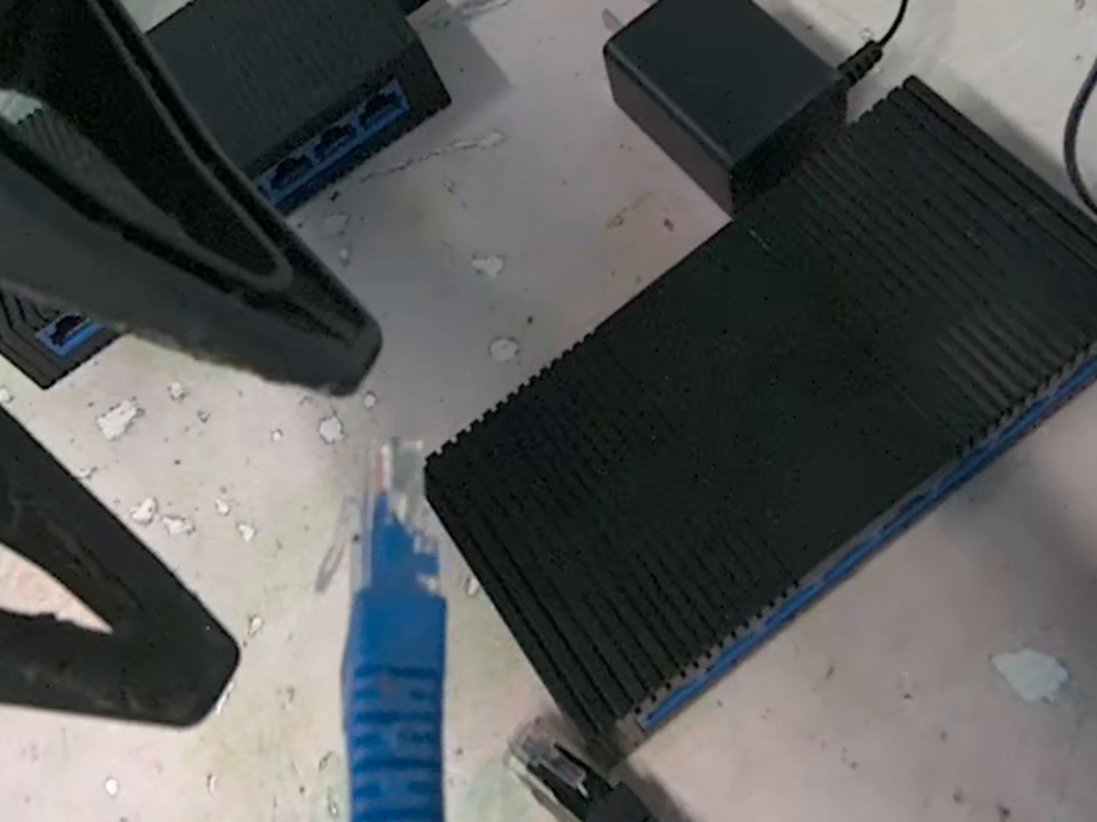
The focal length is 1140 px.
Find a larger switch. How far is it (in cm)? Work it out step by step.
Location: (800, 413)
Edges: (505, 618), (1047, 181)
Span in pixels = √((1047 − 505)² + (618 − 181)²) = 696 px
Physical span ≈ 14.0 cm
Depth = focal length × physical span / span in pixels = 1140 × 14.0 / 696 = 22.9 cm
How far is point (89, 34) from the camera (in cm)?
15.0
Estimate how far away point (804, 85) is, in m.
0.266
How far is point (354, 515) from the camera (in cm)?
28.4
